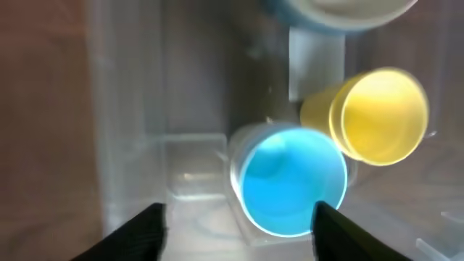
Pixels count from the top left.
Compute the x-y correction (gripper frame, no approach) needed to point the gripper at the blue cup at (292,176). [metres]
Shift 0.060 m to the right and 0.073 m down.
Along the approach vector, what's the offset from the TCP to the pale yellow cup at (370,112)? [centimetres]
Close to 15.5 cm.
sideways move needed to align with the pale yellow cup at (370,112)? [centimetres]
Looks like 14.1 cm to the right.
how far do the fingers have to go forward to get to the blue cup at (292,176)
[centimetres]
Approximately 12.2 cm.
